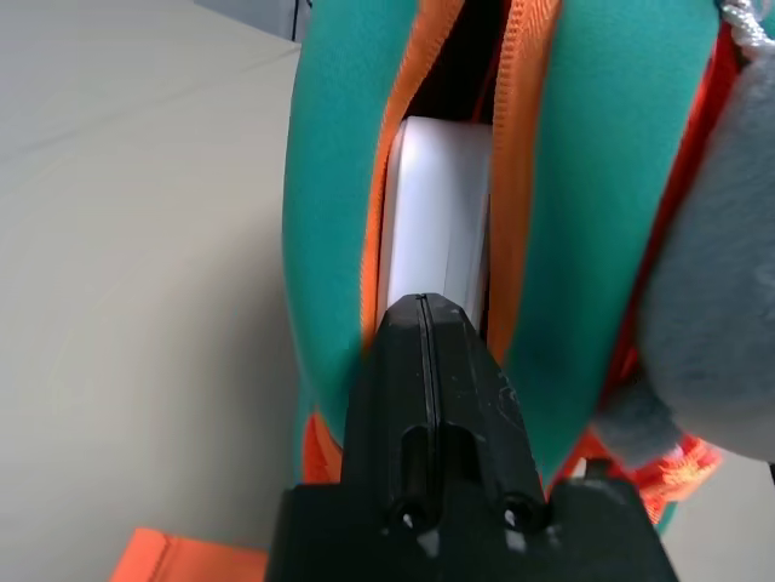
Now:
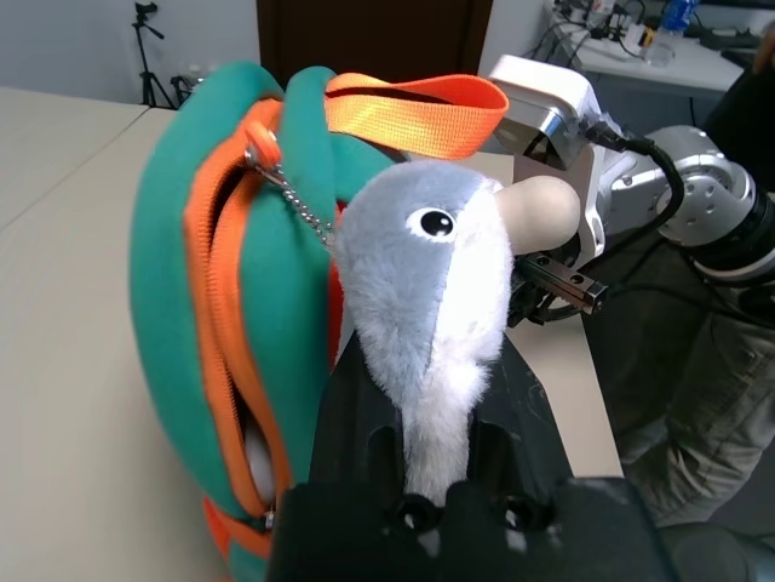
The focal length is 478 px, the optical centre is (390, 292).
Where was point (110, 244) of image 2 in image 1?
[235, 154]
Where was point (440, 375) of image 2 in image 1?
moved
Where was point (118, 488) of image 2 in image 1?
[176, 403]
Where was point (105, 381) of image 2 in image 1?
[194, 284]
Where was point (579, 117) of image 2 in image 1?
out of view
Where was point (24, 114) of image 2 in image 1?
[186, 24]
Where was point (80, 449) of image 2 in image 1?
[148, 346]
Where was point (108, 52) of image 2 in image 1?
[262, 18]
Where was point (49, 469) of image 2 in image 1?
[109, 356]
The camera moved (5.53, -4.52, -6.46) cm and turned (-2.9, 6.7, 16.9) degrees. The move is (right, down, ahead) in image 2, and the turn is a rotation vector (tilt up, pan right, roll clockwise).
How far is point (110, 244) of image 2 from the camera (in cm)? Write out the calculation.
Match in image 1: (235, 154)
Lens distortion: small
With the camera's turn undone = (235, 154) rotated by (2.9, -6.7, -16.9) degrees = (128, 183)
Disparity in y = 183 - 244 = -61 px
Pixels from centre = 183 - 292 = -109 px
Depth = (focal length * move down - pixels from centre * move ahead) / disparity = (478 * (-4.52) - (-109) * (-6.46)) / (-61) = (-2160.56 - 704.14) / (-61) = -2864.7 / (-61) = 47.0 cm
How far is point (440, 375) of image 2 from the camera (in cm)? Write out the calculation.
Match in image 1: it moved, so can't triangulate
Depth ~ 9.0 cm
